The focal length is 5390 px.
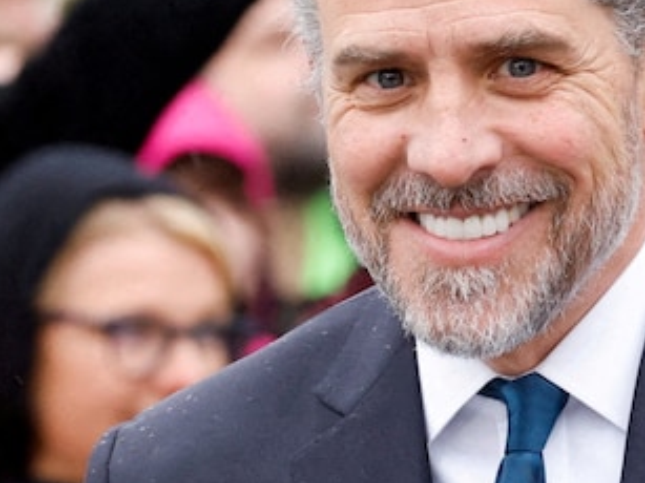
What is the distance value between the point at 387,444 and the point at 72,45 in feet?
15.8

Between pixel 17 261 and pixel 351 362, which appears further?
pixel 17 261

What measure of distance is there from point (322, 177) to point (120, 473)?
7.43 meters

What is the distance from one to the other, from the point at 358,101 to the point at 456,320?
0.26 metres

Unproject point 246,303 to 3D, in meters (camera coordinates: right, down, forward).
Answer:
(-0.15, 0.12, 10.52)

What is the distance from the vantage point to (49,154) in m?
9.86

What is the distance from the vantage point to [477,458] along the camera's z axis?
571 centimetres

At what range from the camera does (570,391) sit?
5.64m

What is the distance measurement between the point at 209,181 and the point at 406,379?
6.92m

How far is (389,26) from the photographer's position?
546 cm

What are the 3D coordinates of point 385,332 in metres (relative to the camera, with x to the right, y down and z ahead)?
(0.07, 0.10, 5.93)

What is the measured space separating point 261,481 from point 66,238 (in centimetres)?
388

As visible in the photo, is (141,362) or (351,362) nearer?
(351,362)

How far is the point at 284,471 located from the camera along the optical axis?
570cm

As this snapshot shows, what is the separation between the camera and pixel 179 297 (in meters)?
9.55

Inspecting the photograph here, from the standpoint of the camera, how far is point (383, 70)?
5.56m

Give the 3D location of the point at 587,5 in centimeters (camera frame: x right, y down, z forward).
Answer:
(27, -24, 553)

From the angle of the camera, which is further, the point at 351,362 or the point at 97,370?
the point at 97,370

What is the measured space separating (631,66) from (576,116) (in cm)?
18

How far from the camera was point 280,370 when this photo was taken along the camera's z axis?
5.92m

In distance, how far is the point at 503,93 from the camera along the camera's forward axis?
5.49 metres
